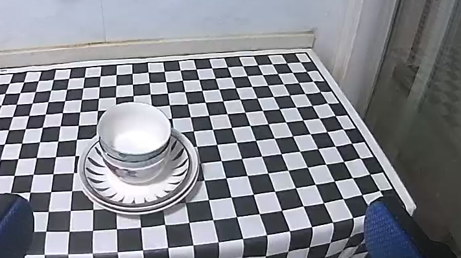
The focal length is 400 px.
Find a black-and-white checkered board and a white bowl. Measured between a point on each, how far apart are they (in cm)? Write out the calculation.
Black-and-white checkered board: pixel (266, 238), depth ≈ 53.8 cm
White bowl: pixel (133, 133), depth ≈ 57.2 cm
Difference across the image ≈ 24.3 cm
Depth difference = 57.2 - 53.8 = 3.4 cm
Distance = √(difference across the image² + depth difference²) = √(24.3² + 3.4²) = 24.5 cm
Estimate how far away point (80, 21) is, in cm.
86.6
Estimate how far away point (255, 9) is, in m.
0.907
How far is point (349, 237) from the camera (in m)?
0.563
